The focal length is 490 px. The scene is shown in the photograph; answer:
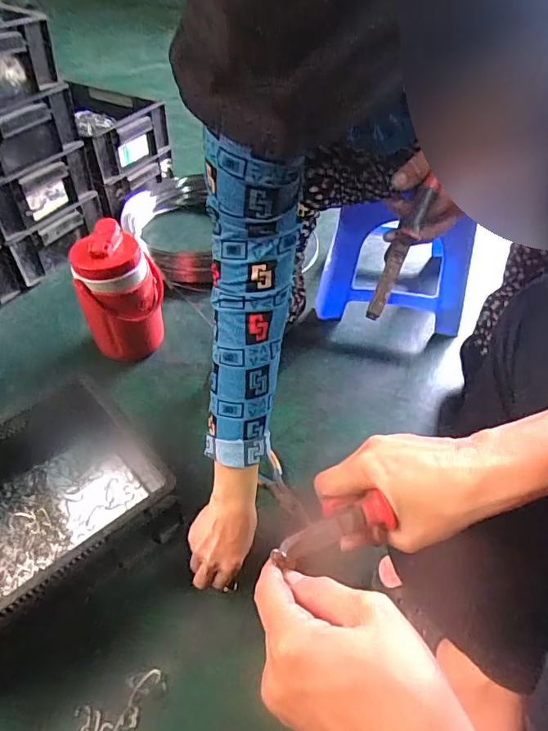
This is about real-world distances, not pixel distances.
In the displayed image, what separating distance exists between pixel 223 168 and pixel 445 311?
567mm

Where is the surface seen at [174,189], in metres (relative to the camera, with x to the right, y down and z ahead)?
(-0.256, -0.454, 1.262)

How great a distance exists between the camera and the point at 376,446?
0.321 metres

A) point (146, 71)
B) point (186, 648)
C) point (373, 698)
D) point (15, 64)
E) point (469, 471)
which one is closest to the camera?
point (373, 698)

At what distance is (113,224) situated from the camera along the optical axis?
31.01 inches

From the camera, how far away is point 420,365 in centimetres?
88.2

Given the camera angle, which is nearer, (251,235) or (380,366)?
(251,235)

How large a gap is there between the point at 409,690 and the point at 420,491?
11.9cm

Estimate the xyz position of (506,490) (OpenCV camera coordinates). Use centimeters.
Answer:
(13.7, 7.3, 28.8)

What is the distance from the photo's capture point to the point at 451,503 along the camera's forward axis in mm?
292

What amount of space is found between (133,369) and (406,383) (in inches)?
18.73

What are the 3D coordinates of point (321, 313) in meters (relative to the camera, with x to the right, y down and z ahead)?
(0.094, -0.102, 0.962)

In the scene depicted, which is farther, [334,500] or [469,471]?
[334,500]

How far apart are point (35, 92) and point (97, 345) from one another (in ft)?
1.547

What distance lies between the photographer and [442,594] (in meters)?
0.463

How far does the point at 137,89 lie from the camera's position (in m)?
2.349

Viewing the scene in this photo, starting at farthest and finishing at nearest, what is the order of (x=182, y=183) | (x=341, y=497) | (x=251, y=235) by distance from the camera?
(x=182, y=183), (x=251, y=235), (x=341, y=497)

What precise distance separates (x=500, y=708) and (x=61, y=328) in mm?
883

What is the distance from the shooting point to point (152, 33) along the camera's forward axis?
6.885 ft

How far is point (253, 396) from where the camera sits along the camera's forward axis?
1.763 feet

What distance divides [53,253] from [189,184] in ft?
1.315

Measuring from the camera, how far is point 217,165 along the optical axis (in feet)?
1.525
